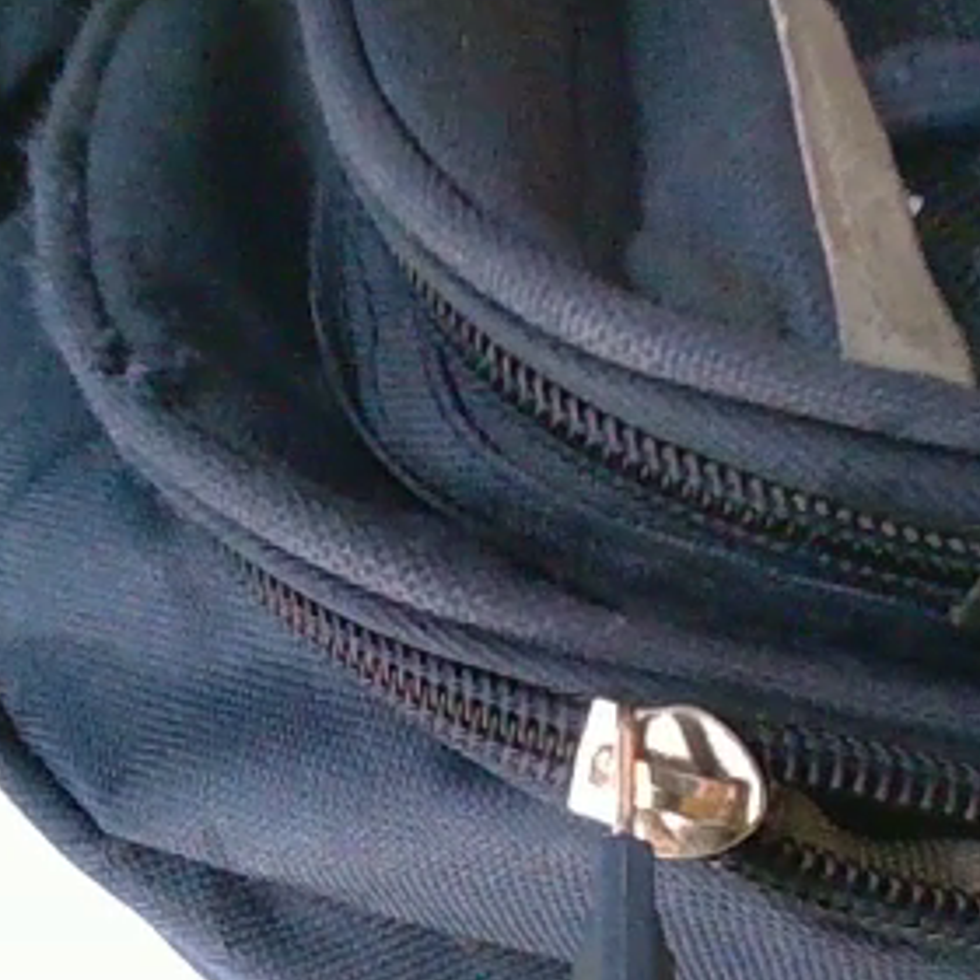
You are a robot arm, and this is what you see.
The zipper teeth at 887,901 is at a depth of 9 centimeters.
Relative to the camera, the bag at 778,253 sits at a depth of 10 centimeters.
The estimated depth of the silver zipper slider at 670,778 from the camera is 9 centimeters.
